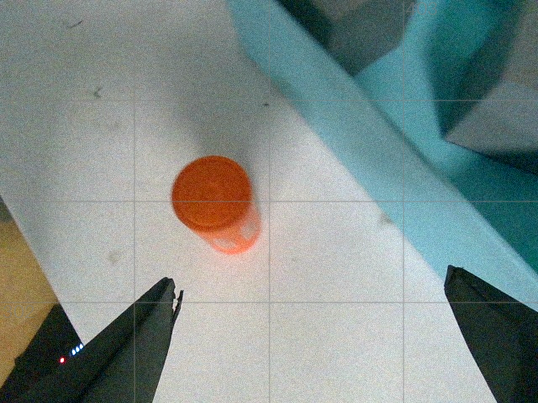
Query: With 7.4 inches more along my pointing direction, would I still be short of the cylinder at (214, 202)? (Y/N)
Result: N
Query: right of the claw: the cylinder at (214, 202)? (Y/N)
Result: N
